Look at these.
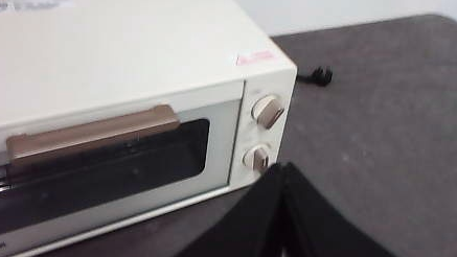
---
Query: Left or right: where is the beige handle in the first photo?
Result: left
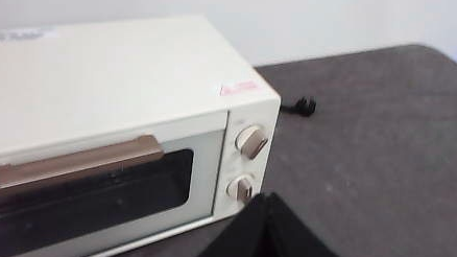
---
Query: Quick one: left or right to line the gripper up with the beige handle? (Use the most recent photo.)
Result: left
